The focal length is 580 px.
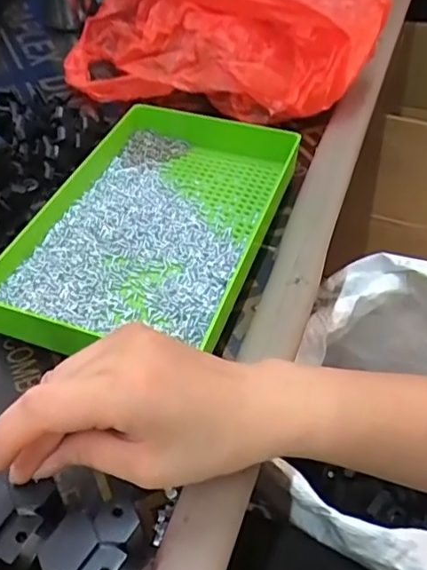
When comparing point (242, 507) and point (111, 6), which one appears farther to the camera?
point (111, 6)

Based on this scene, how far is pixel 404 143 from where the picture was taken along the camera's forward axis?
0.77 m

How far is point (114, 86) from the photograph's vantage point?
557 mm

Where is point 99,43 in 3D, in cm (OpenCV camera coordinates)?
(-12.6, -26.7, 64.1)

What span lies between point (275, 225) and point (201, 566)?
10.20 inches

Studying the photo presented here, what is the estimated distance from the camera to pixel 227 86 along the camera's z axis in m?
0.52

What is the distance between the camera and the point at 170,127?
492mm

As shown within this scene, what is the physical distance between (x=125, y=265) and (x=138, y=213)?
49 mm

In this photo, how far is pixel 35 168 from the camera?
1.559ft

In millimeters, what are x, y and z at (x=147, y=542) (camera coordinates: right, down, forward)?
(-33, 128, 282)

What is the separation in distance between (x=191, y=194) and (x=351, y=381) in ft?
0.69

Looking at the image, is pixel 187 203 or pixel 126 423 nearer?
pixel 126 423

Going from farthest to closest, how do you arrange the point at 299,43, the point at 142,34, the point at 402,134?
1. the point at 402,134
2. the point at 142,34
3. the point at 299,43

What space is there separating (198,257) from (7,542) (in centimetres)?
21.7

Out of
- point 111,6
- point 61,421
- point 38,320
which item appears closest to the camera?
point 61,421

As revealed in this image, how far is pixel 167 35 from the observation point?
0.58m

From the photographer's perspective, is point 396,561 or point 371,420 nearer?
point 371,420

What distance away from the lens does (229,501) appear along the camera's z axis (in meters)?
0.28

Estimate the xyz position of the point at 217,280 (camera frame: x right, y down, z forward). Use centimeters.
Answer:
(0.3, -0.3, 37.3)

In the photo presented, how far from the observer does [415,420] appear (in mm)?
301

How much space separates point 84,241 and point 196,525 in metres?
0.21

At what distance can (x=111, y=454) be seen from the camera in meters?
0.25

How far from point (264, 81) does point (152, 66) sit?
123 mm
